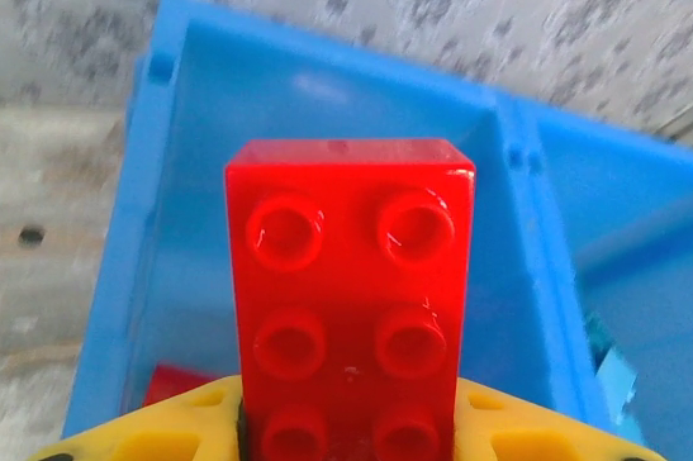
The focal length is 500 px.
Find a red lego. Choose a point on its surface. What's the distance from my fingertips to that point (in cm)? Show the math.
Where the fingertips would meet: at (345, 408), depth ≈ 9.3 cm
Red lego: at (350, 229), depth ≈ 6.1 cm
Ahead = object depth − fingertip depth = 6.1 − 9.3 = -3.2 cm
Right of the fingertips ≈ 0.0 cm
Down from the fingertips ≈ -3.4 cm
Total distance = √(ahead² + right² + down²) = √((-3.2)² + 0.0² + (-3.4)²) = 4.7 cm
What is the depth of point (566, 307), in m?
0.18
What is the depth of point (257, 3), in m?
0.25
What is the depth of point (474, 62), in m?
0.34
